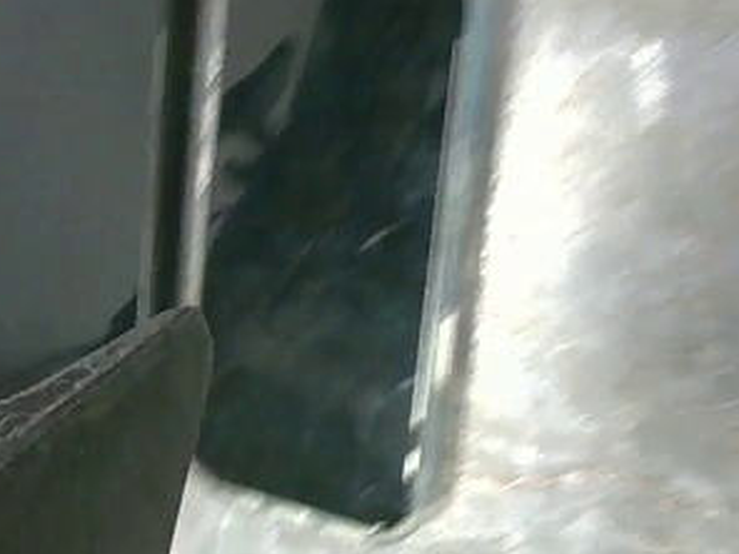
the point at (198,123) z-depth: 26.9 cm
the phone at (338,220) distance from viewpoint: 24.7 cm
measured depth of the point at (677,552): 22.8 cm
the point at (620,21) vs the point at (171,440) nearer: the point at (171,440)
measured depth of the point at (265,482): 26.6 cm
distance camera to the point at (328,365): 25.3 cm
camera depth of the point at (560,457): 23.8 cm
